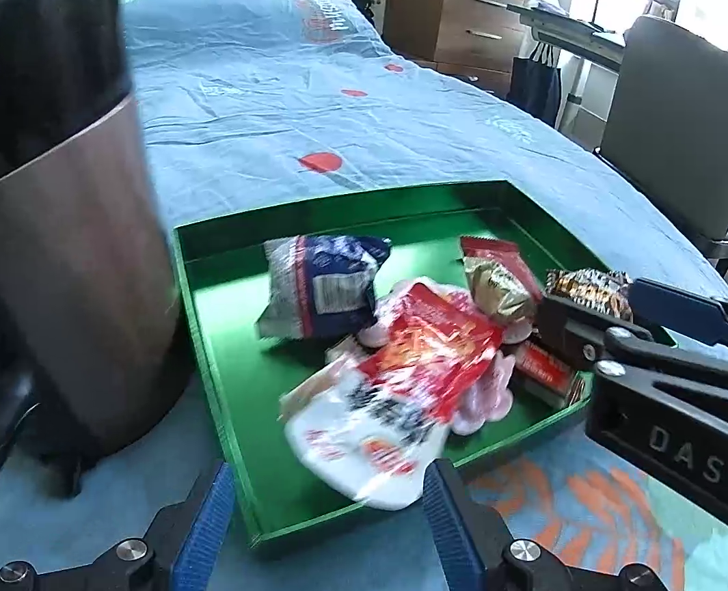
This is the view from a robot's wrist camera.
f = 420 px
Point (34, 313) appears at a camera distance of 11.5 centimeters.
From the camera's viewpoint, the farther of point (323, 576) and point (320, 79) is point (320, 79).
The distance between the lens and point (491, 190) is 37.5 centimeters.
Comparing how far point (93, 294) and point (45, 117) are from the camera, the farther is point (93, 294).
